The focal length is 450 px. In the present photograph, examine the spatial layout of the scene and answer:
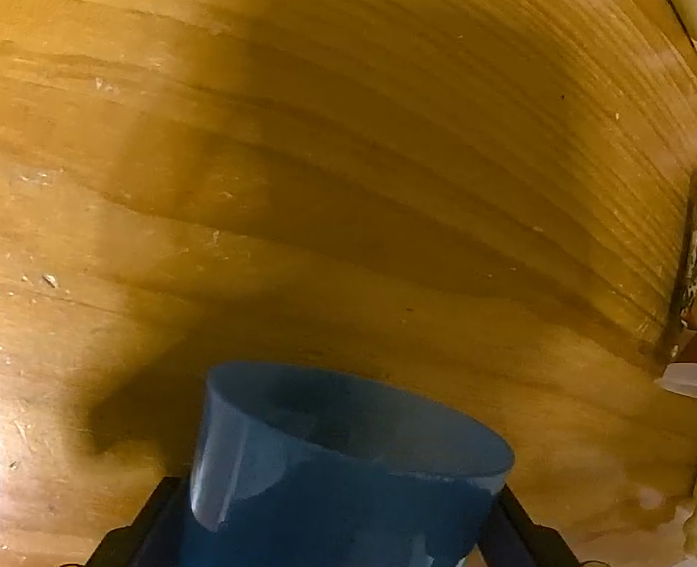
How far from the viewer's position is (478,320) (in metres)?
0.14

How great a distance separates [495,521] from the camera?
0.09 metres

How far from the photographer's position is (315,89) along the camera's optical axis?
0.373 feet

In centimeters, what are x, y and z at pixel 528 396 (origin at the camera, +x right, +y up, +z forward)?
(7.0, -4.1, 16.0)

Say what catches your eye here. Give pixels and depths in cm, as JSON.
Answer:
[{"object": "translucent blue cup", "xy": [319, 565], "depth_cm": 6.3}, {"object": "wooden table", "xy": [179, 167], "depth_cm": 10.2}]

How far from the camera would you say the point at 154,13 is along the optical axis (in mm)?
94

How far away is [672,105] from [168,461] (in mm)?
294

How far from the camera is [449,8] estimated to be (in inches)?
5.06

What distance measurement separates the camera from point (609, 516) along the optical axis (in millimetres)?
213

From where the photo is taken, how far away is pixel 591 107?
16.1 cm

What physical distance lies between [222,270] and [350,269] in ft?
0.11

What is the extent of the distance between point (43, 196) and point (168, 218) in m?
0.03

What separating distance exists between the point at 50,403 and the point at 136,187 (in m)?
0.06

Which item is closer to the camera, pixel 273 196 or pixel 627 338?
pixel 273 196

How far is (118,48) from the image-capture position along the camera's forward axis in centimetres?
9.1

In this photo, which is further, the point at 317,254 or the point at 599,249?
the point at 599,249

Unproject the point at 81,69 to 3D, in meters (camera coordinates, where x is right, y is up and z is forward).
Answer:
(-0.063, 0.056, 0.088)

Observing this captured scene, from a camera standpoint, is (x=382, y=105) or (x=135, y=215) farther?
(x=382, y=105)
